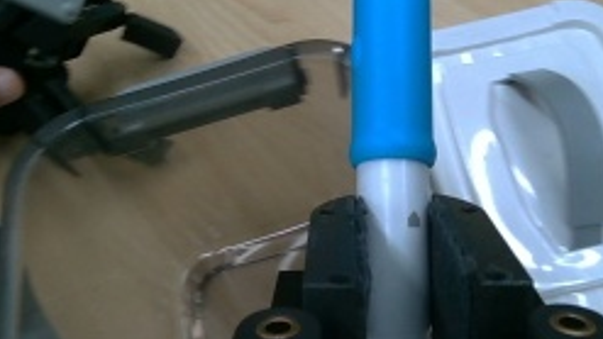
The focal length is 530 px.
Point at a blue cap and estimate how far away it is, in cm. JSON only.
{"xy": [391, 67], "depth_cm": 11.3}
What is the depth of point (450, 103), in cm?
34.8
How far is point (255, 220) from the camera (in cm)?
33.5
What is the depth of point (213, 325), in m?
0.31
